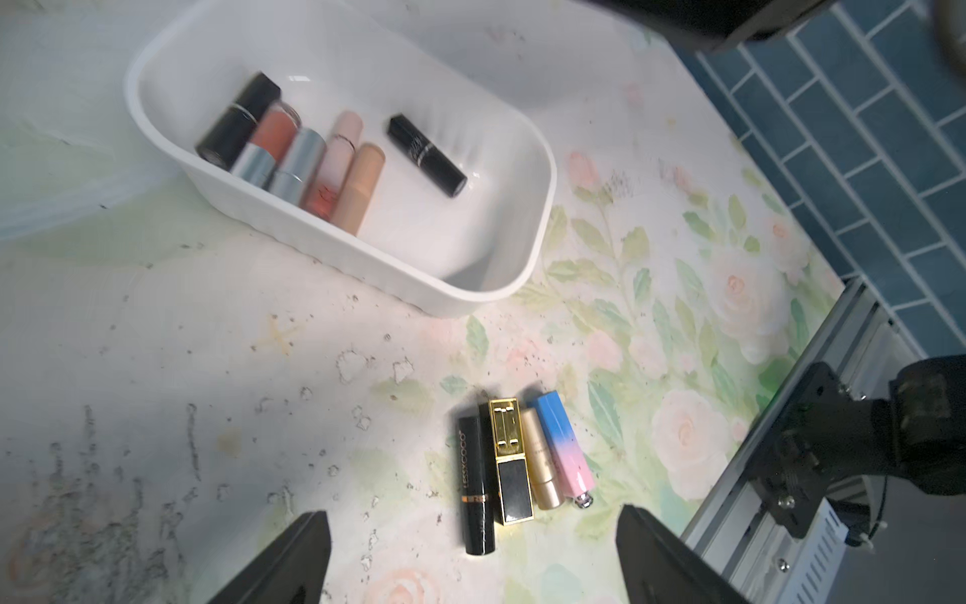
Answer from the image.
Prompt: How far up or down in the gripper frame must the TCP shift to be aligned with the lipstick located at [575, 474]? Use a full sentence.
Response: In gripper coordinates, the vertical correction needed to align with the lipstick located at [575, 474] is 11 cm down.

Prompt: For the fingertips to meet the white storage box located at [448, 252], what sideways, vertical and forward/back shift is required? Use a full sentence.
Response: Using the gripper's own axes, the move from the fingertips to the white storage box located at [448, 252] is 2 cm left, 1 cm up and 20 cm forward.

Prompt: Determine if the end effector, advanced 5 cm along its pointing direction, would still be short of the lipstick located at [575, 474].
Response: Yep.

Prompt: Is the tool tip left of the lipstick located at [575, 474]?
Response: Yep.

